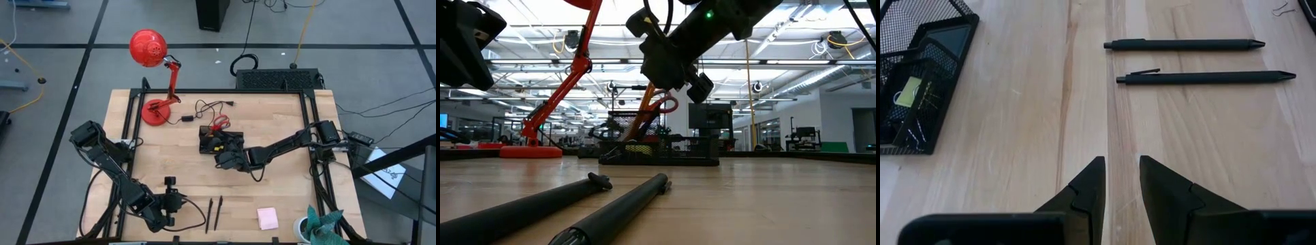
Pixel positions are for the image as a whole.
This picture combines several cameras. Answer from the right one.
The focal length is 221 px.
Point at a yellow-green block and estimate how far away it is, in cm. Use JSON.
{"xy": [909, 90], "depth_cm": 23.9}
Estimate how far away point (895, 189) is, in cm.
22.9
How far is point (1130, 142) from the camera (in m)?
0.192
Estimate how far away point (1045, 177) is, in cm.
19.7
